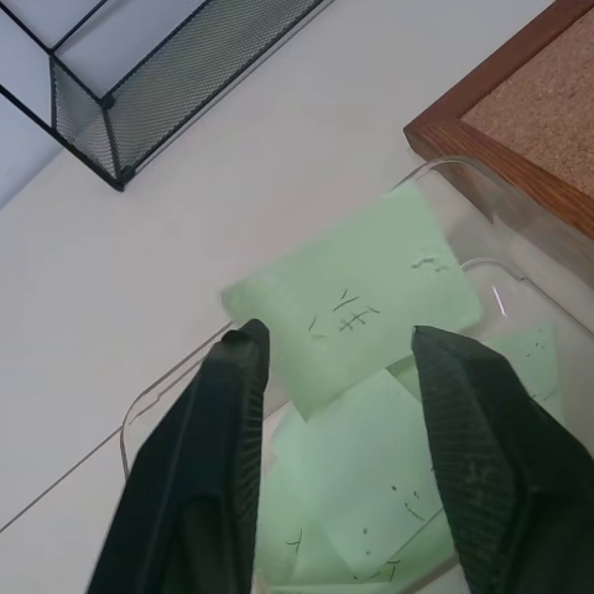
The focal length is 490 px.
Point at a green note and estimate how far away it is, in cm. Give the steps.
Pixel: (340, 303)
Opposite edges: (316, 239), (390, 363)
Size in the image = √((390 - 316)² + (363 - 239)²) = 144 px
Real size ≈ 5.2 cm
Depth = focal length · real size / size in the image = 490 · 5.2 / 144 = 17.7 cm
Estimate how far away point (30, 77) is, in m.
0.409
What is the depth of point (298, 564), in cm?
15.6
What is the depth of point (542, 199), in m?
0.178
